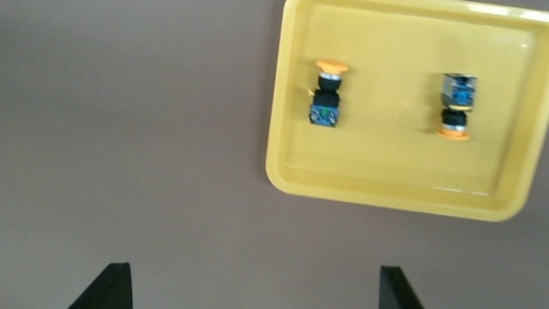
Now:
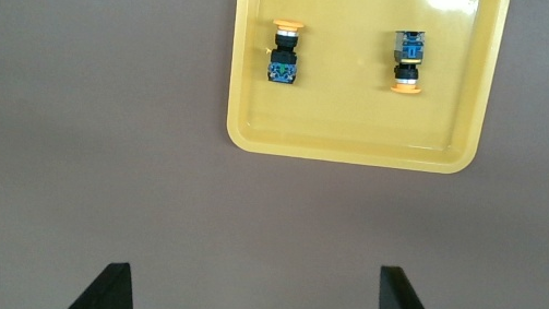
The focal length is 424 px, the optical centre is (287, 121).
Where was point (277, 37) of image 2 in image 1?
[320, 80]
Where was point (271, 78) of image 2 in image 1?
[312, 120]
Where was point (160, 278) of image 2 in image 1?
out of view
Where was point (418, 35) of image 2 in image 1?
[469, 81]
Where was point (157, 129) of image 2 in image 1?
[194, 166]
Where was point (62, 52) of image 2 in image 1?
[101, 88]
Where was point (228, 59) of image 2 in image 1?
[268, 98]
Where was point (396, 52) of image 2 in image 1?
[444, 96]
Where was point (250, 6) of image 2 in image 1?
[293, 45]
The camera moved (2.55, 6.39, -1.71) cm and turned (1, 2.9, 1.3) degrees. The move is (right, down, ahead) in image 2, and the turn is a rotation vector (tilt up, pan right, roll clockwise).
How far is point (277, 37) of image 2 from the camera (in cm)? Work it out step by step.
In image 1: (320, 80)
Lens distortion: small
Corrected for the turn = (320, 80) rotated by (-1, -2.9, -1.3) degrees = (298, 87)
Disparity in y = 87 − 37 = 50 px
Pixels from centre = 87 − 121 = -34 px
Depth = (focal length × move down − pixels from centre × move ahead) ÷ disparity = (424 × 6.39 − (-34) × (-1.71)) ÷ 50 = (2709.36 − 58.14) ÷ 50 = 2651.22 ÷ 50 = 53.0 cm
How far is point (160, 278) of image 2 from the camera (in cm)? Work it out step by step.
In image 1: out of view, so can't triangulate
Depth by eye ≈ 63.4 cm
